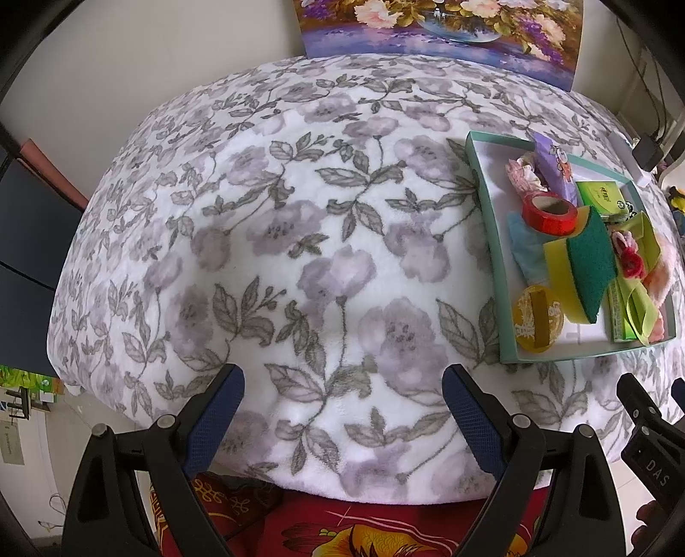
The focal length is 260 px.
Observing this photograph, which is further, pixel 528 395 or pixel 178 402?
pixel 178 402

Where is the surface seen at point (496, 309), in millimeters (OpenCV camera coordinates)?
(128, 13, 190)

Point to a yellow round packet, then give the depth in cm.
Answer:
(534, 316), 16.1 cm

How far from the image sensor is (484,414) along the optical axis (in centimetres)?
7.1

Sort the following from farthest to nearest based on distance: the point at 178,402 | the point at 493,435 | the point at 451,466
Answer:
the point at 178,402, the point at 451,466, the point at 493,435

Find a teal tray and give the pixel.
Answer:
(485,200)

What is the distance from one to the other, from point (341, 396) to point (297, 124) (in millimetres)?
326

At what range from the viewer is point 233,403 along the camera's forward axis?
3.74 inches

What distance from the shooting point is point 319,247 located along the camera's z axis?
0.758ft

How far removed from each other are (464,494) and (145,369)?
1.079 ft

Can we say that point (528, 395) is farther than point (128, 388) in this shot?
No

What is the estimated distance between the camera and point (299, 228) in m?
0.241

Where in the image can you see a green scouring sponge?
[591, 266]

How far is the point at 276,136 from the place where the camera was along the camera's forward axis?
294mm

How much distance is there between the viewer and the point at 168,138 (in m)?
0.365

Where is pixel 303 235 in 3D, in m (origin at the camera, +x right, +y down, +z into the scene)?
(-0.035, -0.055, 0.238)

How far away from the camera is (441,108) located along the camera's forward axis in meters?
0.273

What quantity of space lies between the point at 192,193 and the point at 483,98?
44.6 cm

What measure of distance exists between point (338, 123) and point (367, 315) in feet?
0.817

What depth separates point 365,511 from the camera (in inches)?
6.28

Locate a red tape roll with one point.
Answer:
[551,209]
